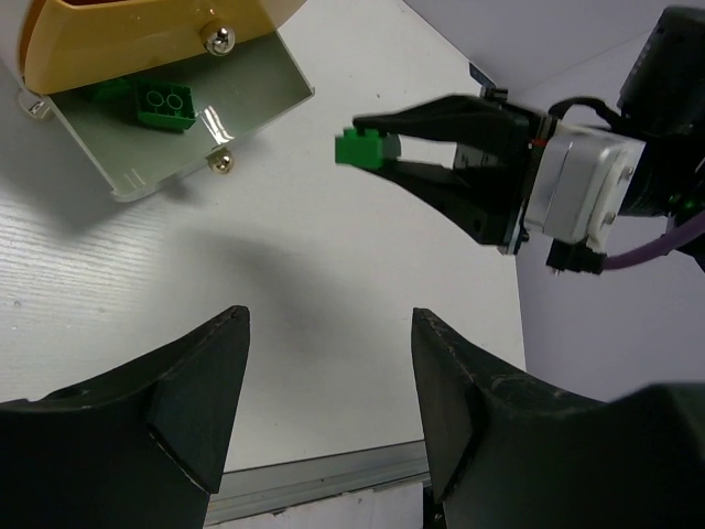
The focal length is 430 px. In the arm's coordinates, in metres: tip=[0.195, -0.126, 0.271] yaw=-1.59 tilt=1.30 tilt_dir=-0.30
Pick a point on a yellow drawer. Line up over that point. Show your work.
Yellow drawer: at (79, 43)
Where the gripper would land: (95, 359)
Gap right in the image ~ -0.073 m
Gap up in the image ~ 0.151 m
Image right, in the arm's axes = (cos(yaw), sin(yaw)) = (cos(-1.59), sin(-1.59)) = (-0.019, -1.000)
Image up, in the arm's axes = (-sin(yaw), cos(yaw)) = (1.000, -0.019)
Move = gap right * image right + gap up * image up = -0.073 * (-0.019, -1.000) + 0.151 * (1.000, -0.019) = (0.152, 0.070) m
Goal = tip + move = (0.195, -0.126) + (0.152, 0.070) = (0.347, -0.056) m
Length of the move = sqrt(0.152**2 + 0.070**2) = 0.167 m
Lined up to begin with (within 0.02 m)? 0.167 >= 0.02, so no
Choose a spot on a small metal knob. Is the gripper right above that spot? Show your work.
Small metal knob: at (218, 38)
Where the gripper would land: (95, 359)
Gap right in the image ~ 0.000 m
Gap up in the image ~ 0.201 m
Image right, in the arm's axes = (cos(yaw), sin(yaw)) = (cos(-1.59), sin(-1.59)) = (-0.019, -1.000)
Image up, in the arm's axes = (-sin(yaw), cos(yaw)) = (1.000, -0.019)
Move = gap right * image right + gap up * image up = 0.000 * (-0.019, -1.000) + 0.201 * (1.000, -0.019) = (0.201, -0.004) m
Goal = tip + move = (0.195, -0.126) + (0.201, -0.004) = (0.396, -0.130) m
Length of the move = sqrt(0.201**2 + (-0.004)**2) = 0.201 m
Lined up (within 0.02 m)? 0.201 >= 0.02, so no
